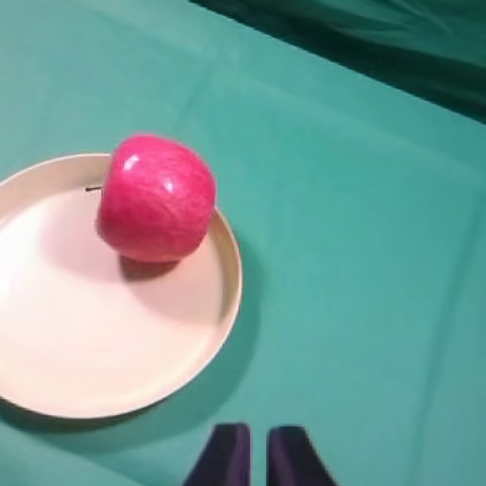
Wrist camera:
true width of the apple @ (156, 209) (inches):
2.6
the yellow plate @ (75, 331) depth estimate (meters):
0.449
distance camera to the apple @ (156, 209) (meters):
0.410
